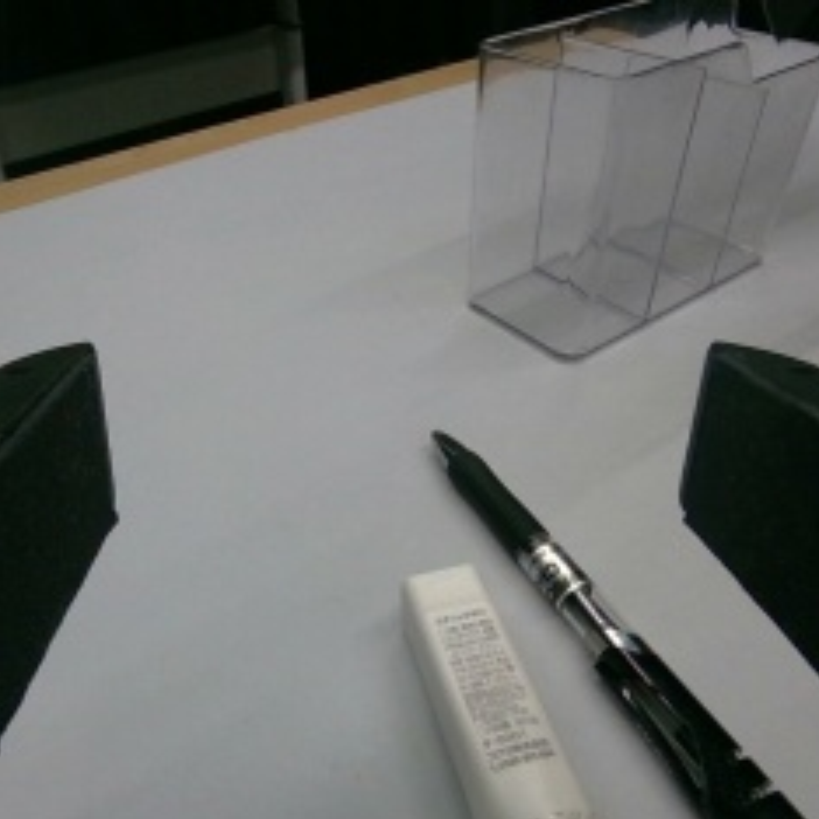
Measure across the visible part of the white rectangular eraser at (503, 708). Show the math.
Actual span ≈ 2.2 cm
Edges: (444, 737), (536, 693)
Span in the image = sqrt((536 - 444)^2 + (737 - 693)^2) = 102 px
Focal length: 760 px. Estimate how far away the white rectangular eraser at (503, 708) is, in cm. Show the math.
Depth = focal length * actual span / span in the image = 760 * 2.2 / 102 = 16.4 cm
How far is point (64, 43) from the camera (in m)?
1.934
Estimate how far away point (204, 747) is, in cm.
17.8
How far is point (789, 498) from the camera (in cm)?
8.4
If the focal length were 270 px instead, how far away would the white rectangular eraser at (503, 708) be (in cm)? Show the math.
Depth = focal length * actual span / span in the image = 270 * 2.2 / 102 = 5.8 cm
